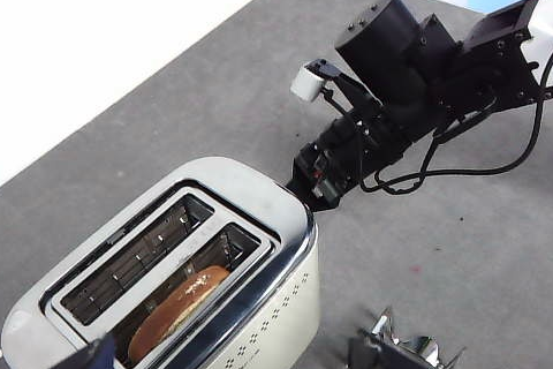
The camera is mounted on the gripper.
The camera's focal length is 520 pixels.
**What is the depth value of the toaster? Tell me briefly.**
43.6 centimeters, roughly.

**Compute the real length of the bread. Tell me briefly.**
Maybe 9.6 centimeters.

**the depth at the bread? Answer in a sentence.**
The depth is 38.6 centimeters.

